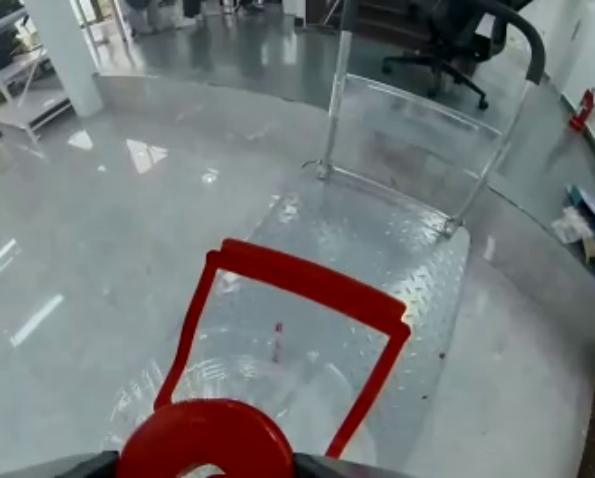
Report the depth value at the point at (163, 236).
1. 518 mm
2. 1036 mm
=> 2
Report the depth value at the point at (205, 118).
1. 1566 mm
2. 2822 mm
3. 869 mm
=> 1
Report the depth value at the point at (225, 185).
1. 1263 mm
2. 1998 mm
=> 1
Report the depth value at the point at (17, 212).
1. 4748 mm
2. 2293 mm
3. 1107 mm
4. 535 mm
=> 3
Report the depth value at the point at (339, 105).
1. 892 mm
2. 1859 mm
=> 1
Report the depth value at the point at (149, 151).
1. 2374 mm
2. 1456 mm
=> 2
